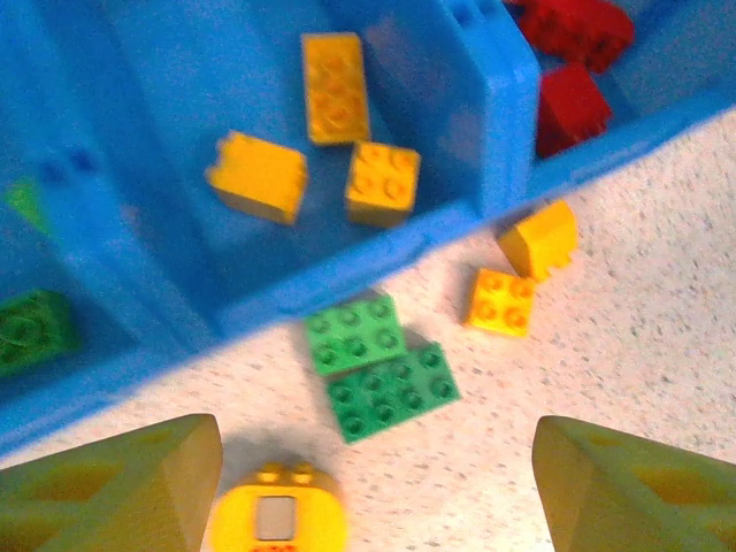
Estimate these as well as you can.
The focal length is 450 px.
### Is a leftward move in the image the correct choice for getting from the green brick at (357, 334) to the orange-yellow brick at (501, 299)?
no

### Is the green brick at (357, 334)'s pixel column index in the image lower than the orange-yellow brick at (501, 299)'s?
yes

